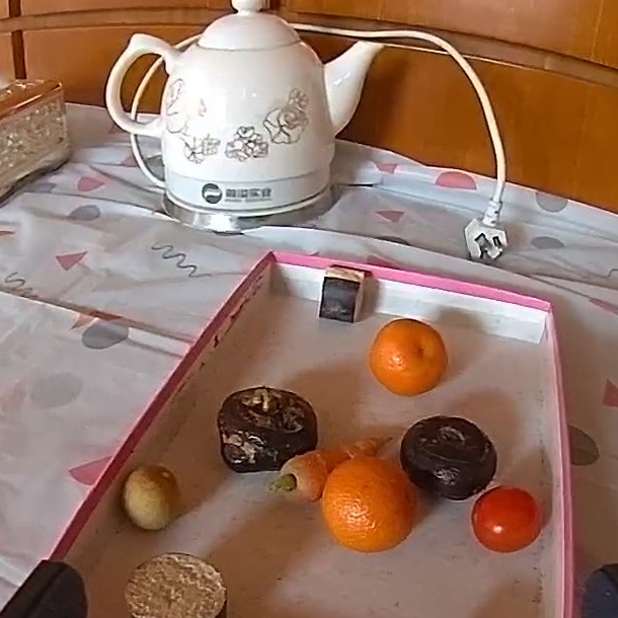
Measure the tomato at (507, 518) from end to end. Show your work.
Real span ≈ 2.7 cm
Endpoints: (507, 486), (507, 551)
Span in pixels = 551 - 486 = 65 px
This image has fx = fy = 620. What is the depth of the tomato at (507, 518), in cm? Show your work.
Distance = focal length · real span / span in pixels = 620 · 2.7 / 65 = 25.8 cm
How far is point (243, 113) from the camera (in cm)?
43.3
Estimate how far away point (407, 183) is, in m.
0.551
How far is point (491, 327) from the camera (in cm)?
38.4
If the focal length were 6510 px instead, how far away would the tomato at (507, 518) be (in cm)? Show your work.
Distance = focal length · real span / span in pixels = 6510 · 2.7 / 65 = 270.4 cm
